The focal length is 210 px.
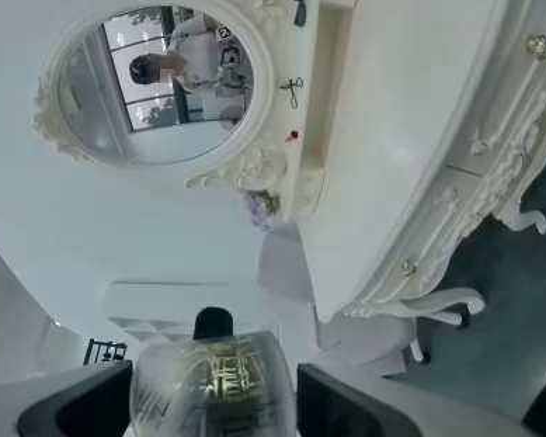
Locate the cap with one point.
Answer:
(215, 395)

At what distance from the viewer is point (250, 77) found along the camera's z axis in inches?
20.95

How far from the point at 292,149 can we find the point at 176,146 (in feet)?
1.15

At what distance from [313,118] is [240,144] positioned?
21.1 cm

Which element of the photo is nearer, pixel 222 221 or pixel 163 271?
pixel 222 221

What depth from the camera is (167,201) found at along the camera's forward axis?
2.476 ft

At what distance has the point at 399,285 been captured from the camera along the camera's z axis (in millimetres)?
444

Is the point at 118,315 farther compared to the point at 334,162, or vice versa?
the point at 118,315

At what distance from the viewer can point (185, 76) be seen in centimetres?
49.7

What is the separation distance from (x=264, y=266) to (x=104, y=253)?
882 millimetres

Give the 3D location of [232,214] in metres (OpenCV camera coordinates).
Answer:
(-0.160, -0.019, 0.846)

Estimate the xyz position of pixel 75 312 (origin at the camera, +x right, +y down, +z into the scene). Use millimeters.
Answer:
(-2013, 912, 1409)

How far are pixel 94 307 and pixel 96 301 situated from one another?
0.16 metres

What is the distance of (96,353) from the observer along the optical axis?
7.457 feet

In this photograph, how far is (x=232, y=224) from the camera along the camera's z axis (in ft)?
2.89

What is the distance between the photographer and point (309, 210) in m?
0.66

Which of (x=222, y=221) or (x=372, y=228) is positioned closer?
(x=372, y=228)

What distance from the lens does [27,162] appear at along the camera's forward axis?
0.48m
